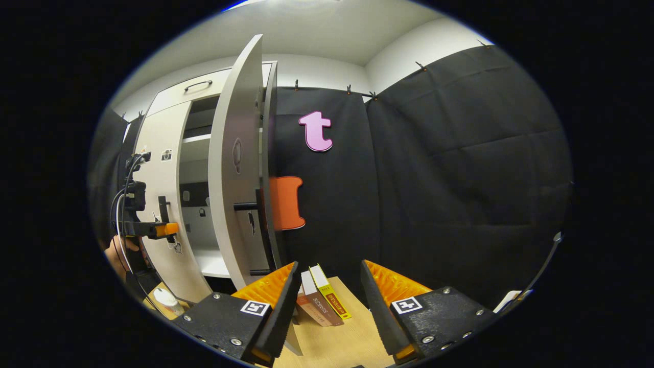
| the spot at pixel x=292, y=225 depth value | 31.3in |
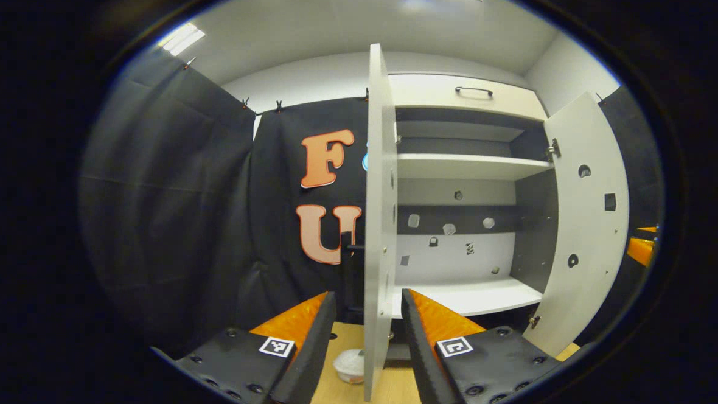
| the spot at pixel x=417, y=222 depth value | 11.4in |
